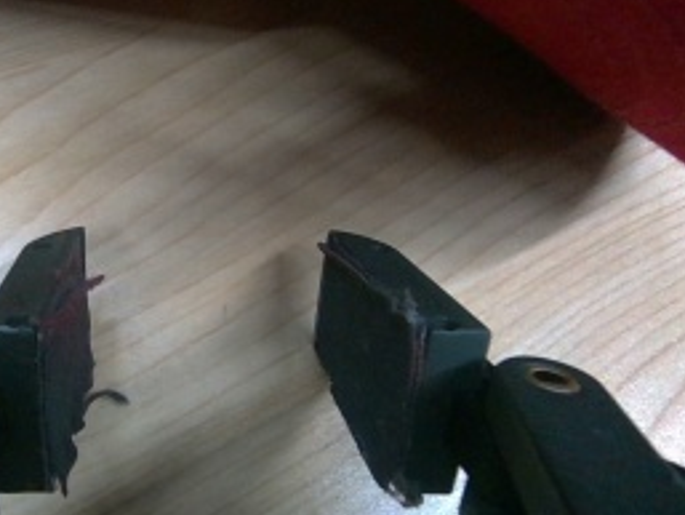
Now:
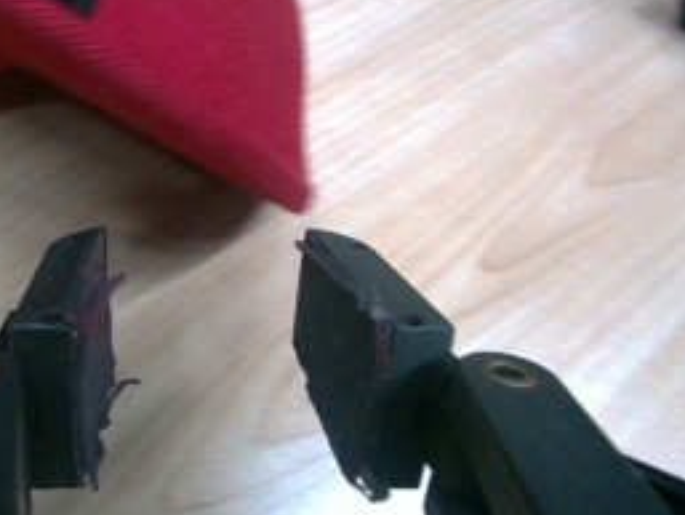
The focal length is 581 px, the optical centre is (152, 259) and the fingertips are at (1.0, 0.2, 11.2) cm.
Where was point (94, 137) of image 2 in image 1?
[370, 74]
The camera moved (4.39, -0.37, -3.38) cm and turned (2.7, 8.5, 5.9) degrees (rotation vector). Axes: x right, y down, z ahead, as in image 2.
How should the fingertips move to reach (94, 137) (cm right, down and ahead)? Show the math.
Match in image 1: (370, 74)
Lens distortion: small
Without the rotation = (370, 74) rotated by (-2.7, -8.5, -5.9) degrees = (257, 95)
Shift in x = 257 - 94 = 163 px
Pixels from centre = 257 - 152 = 105 px
Depth = (focal length * move right - pixels from centre * move ahead) / shift = (581 * 4.39 - 105 * (-3.38)) / 163 = (2550.59 - (-354.9)) / 163 = 2905.49 / 163 = 17.8 cm
Right of the camera = (x - centre x) * depth / focal length = (94 - 152) * 17.8 / 581 = -1.8 cm
Down from the camera = (y - centre y) * depth / focal length = (137 - 259) * 17.8 / 581 = -3.7 cm
From the fingertips = (right, down, depth) - fingertips = (-1.8, -3.7, 17.8) - (1.0, 0.2, 11.2) = (-2.8, -3.9, 6.6) cm
Between the fingers? no
